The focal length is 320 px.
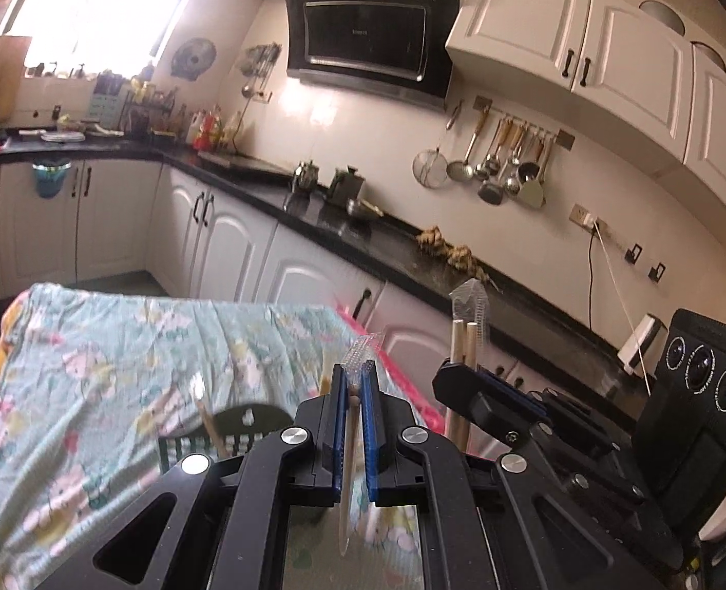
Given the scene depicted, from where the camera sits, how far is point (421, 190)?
1.26m

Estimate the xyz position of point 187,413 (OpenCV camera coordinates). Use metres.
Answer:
(-0.241, 0.164, 0.366)

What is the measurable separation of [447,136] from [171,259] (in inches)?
52.21

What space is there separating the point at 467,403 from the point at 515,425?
0.02 m

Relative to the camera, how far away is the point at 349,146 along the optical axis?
136.4 cm

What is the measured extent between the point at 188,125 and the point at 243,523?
2.09 meters

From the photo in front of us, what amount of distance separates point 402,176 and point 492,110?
0.50 meters

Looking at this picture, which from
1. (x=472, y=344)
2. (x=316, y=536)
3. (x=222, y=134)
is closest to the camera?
(x=472, y=344)

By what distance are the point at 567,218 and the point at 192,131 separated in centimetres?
193.3

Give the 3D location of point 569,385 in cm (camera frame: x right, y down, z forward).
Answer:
(48.4, 20.7, 60.2)

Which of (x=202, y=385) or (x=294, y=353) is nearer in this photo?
(x=202, y=385)

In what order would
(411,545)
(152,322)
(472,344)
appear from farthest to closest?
(152,322) → (411,545) → (472,344)

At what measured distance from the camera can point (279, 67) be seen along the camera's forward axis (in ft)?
4.79

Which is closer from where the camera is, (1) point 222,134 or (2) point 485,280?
(2) point 485,280

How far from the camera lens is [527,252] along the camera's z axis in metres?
1.11

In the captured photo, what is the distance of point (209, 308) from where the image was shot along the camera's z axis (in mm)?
600

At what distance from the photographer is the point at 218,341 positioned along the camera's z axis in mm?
527

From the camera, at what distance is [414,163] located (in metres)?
1.23

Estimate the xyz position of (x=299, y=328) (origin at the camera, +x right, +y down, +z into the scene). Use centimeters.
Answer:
(-13.8, 7.2, 67.6)

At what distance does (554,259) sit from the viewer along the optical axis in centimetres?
106.5

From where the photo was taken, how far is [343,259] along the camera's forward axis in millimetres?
847

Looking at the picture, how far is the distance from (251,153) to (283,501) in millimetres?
1898

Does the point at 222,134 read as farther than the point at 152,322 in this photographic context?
Yes
